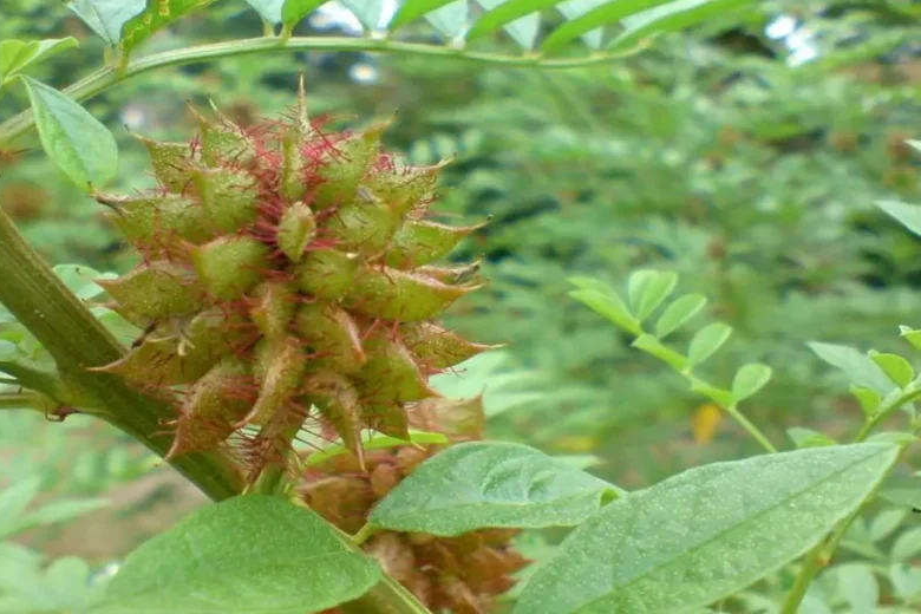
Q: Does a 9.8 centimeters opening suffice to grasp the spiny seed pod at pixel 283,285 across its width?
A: yes
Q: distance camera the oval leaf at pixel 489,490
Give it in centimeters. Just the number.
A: 16.5
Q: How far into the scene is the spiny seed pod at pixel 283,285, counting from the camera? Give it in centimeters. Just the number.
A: 16.3
